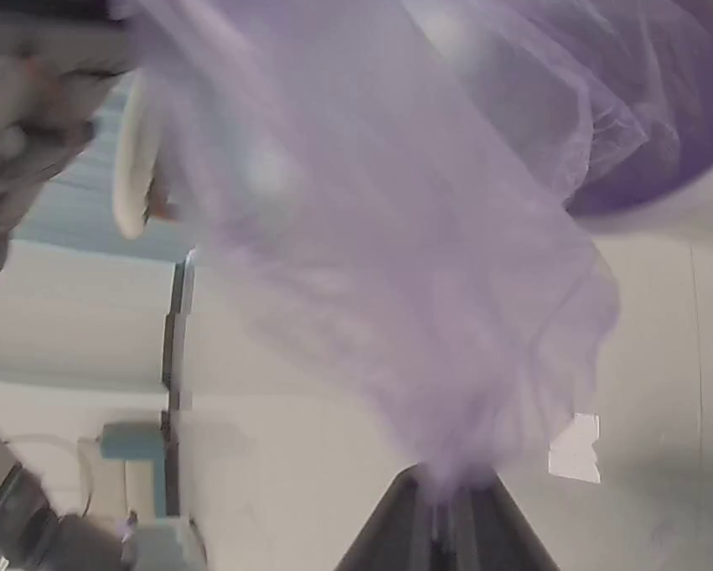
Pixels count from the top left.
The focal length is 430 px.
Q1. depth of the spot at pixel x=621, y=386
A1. ~36.0 centimeters

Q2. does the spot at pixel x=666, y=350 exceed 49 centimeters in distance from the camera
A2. No

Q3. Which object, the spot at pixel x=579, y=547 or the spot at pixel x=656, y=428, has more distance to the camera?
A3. The spot at pixel x=579, y=547

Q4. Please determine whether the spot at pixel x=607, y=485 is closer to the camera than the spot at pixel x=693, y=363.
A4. No

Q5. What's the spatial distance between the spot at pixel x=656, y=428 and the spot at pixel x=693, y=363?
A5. ~7.0 centimeters

